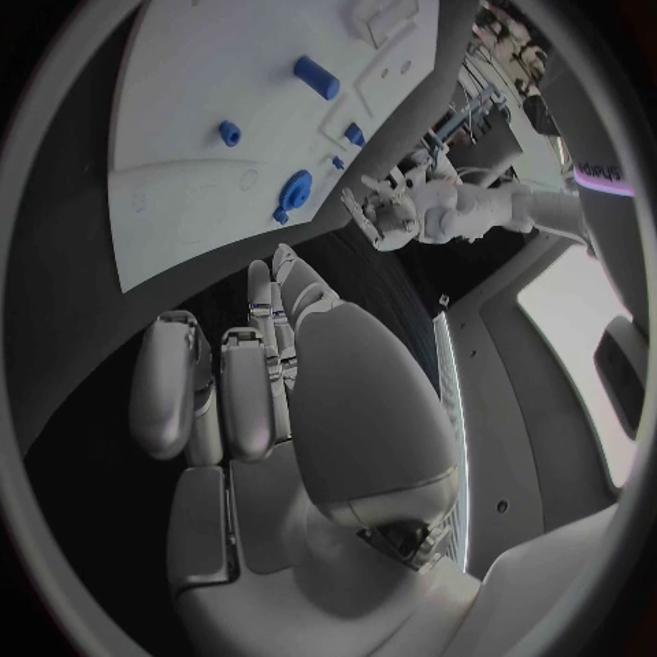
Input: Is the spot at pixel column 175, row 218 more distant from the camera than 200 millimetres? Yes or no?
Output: No.
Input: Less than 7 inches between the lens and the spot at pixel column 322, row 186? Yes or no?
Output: No.
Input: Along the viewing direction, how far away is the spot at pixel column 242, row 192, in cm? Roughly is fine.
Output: Estimated at 17 centimetres.
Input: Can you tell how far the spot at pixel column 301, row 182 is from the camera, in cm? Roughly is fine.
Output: I'd say 22 centimetres.
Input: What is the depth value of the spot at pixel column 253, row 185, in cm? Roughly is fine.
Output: Somewhere near 17 centimetres.
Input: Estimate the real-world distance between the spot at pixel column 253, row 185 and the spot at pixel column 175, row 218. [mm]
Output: I get 89 millimetres.
